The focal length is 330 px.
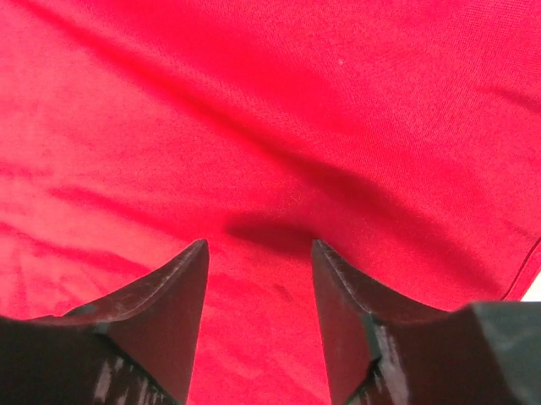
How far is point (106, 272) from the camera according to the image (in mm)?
200

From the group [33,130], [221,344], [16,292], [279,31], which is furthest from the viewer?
[16,292]

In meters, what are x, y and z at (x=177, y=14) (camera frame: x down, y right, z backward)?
(-0.075, -0.037, -0.129)

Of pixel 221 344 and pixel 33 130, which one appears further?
pixel 221 344

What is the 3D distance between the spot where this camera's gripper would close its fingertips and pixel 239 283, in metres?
0.038

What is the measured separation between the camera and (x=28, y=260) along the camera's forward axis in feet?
0.702

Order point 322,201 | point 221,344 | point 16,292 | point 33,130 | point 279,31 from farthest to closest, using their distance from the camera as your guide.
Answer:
1. point 16,292
2. point 221,344
3. point 33,130
4. point 322,201
5. point 279,31

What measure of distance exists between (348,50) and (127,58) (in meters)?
0.093

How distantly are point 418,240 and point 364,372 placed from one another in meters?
0.088

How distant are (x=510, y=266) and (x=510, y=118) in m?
0.062

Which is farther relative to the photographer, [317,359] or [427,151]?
[317,359]

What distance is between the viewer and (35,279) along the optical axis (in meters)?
0.220

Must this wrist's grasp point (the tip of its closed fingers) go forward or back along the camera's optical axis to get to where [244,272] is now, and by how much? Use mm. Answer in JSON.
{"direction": "forward", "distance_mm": 24}

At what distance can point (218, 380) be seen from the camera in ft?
0.709

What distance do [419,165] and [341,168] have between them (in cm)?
3.0

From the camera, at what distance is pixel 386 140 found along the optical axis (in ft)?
0.422

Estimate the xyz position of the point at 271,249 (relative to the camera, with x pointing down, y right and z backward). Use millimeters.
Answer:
(22, -1, -163)

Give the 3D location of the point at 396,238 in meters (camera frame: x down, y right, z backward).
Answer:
(0.015, 0.054, -0.144)

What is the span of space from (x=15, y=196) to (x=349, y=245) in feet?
0.633

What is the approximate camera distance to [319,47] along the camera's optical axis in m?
0.121

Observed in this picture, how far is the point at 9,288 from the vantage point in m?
0.233

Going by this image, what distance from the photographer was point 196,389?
0.226 m

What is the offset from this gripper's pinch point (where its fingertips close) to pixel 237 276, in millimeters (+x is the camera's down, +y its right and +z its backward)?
(18, -13, -27)

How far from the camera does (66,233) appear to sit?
19.5 cm

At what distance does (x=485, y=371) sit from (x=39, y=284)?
0.261 meters

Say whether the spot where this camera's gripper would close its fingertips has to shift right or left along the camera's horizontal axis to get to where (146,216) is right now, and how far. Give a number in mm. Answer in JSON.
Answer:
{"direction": "left", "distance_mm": 60}

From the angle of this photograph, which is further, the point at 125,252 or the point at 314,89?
the point at 125,252
